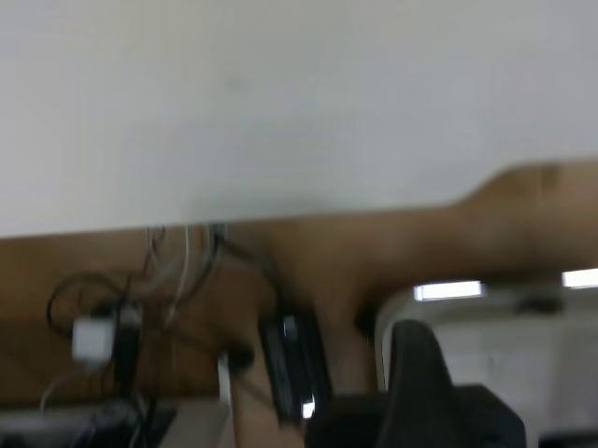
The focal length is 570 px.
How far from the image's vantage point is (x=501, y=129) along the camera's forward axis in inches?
16.97

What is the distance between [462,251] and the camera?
1.943 feet

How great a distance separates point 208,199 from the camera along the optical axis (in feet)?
1.460

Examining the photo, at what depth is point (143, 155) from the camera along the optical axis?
443mm

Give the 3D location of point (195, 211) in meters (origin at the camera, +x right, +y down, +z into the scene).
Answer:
(-0.085, -0.015, 0.446)

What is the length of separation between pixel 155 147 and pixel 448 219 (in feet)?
1.002

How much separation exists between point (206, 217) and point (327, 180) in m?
0.099

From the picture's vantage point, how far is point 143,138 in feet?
1.450

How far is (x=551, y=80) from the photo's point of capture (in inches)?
16.78

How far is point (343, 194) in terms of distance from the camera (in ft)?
1.446

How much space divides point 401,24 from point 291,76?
8.9 centimetres

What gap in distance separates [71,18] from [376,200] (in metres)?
0.268

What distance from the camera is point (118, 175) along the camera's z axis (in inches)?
17.55

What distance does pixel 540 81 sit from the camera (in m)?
0.427

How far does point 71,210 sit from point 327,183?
7.90 inches

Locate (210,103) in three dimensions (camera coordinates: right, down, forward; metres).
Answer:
(-0.072, -0.098, 0.437)

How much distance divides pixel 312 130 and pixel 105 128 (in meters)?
0.159

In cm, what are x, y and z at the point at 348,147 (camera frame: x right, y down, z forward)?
(3.3, -6.4, 43.7)
